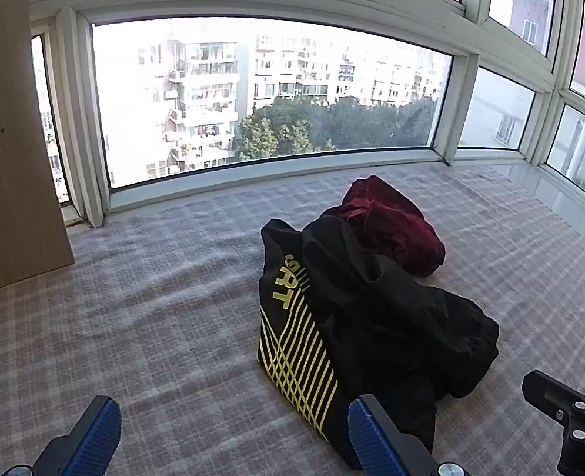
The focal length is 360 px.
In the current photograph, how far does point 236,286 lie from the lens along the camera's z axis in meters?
0.371

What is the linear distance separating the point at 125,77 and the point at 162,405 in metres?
0.409

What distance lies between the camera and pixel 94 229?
423mm

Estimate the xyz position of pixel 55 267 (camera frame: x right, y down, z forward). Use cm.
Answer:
(-27.2, 2.5, 35.5)

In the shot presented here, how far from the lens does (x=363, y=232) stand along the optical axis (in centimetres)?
41.1

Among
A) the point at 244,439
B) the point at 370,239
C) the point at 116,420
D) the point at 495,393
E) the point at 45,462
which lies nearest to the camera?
the point at 45,462

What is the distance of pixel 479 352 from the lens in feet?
0.910

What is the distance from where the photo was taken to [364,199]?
47.1 cm

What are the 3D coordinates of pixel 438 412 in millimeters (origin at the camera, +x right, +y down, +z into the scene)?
(138, 148, 281)

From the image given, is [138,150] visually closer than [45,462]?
No

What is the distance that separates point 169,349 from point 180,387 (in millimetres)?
41

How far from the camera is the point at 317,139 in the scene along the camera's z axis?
0.636 metres

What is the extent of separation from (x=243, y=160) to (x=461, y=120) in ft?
1.704

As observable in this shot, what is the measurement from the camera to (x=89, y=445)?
0.071 meters

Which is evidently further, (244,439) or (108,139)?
(108,139)

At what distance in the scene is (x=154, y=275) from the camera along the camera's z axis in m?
0.367

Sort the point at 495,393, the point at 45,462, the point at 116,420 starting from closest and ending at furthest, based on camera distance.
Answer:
1. the point at 45,462
2. the point at 116,420
3. the point at 495,393

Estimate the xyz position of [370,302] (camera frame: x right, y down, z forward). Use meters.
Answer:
(0.070, 0.055, 0.313)

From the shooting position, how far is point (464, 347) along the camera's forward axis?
271 mm

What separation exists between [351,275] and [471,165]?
0.684 m

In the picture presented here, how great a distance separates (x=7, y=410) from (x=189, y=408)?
0.165m

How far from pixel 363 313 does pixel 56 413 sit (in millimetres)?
278

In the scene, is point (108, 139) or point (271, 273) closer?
point (271, 273)
